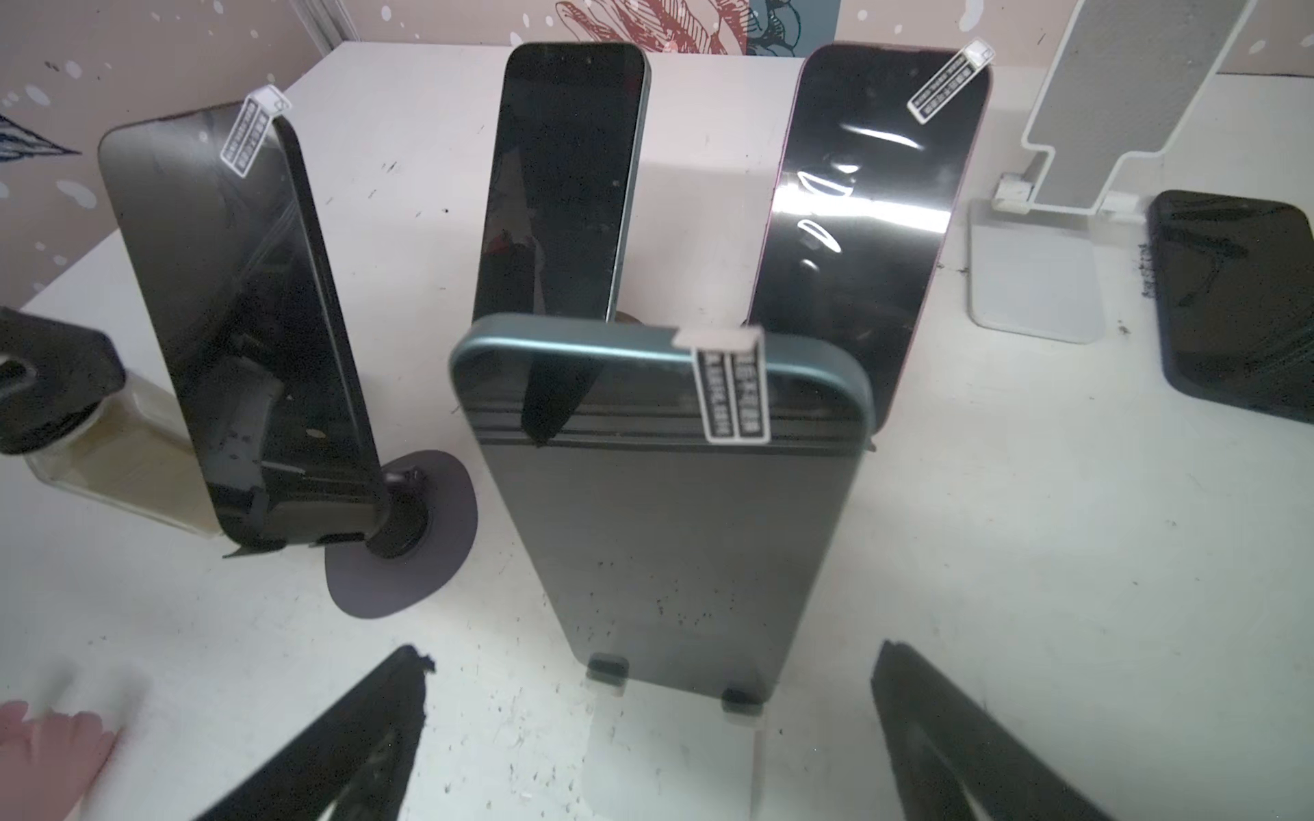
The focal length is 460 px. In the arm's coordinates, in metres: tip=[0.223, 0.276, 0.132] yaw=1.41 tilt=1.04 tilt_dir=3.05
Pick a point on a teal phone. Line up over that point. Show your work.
Teal phone: pixel (677, 531)
Where the gripper would land: (678, 688)
Gap right in the image ~ 0.007 m
Gap up in the image ~ 0.022 m
Image right, in the arm's axes = (cos(yaw), sin(yaw)) = (cos(1.41), sin(1.41)) = (0.160, 0.987)
Image up, in the arm's axes = (-sin(yaw), cos(yaw)) = (-0.987, 0.160)
Move = gap right * image right + gap up * image up = 0.007 * (0.160, 0.987) + 0.022 * (-0.987, 0.160) = (-0.021, 0.010) m
New position = tip + move = (0.223, 0.276) + (-0.021, 0.010) = (0.202, 0.286) m
Distance to move = sqrt((-0.021)**2 + 0.010**2) = 0.023 m
Lined up before the move (within 0.02 m)? 0.023 >= 0.02, so no
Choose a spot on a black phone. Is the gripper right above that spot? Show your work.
Black phone: pixel (221, 235)
Where the gripper would land: (678, 688)
Gap right in the image ~ -0.147 m
Gap up in the image ~ 0.124 m
Image right, in the arm's axes = (cos(yaw), sin(yaw)) = (cos(1.41), sin(1.41)) = (0.160, 0.987)
Image up, in the arm's axes = (-sin(yaw), cos(yaw)) = (-0.987, 0.160)
Move = gap right * image right + gap up * image up = -0.147 * (0.160, 0.987) + 0.124 * (-0.987, 0.160) = (-0.146, -0.125) m
New position = tip + move = (0.223, 0.276) + (-0.146, -0.125) = (0.077, 0.151) m
Distance to move = sqrt((-0.146)**2 + (-0.125)**2) = 0.192 m
Lined up (within 0.02 m)? 0.192 >= 0.02, so no
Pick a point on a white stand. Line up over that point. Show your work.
White stand: pixel (1033, 286)
Where the gripper would land: (678, 688)
Gap right in the image ~ 0.215 m
Gap up in the image ~ 0.191 m
Image right, in the arm's axes = (cos(yaw), sin(yaw)) = (cos(1.41), sin(1.41)) = (0.160, 0.987)
Image up, in the arm's axes = (-sin(yaw), cos(yaw)) = (-0.987, 0.160)
Move = gap right * image right + gap up * image up = 0.215 * (0.160, 0.987) + 0.191 * (-0.987, 0.160) = (-0.154, 0.243) m
New position = tip + move = (0.223, 0.276) + (-0.154, 0.243) = (0.069, 0.519) m
Distance to move = sqrt((-0.154)**2 + 0.243**2) = 0.288 m
Lined up before the move (within 0.02 m)? 0.288 >= 0.02, so no
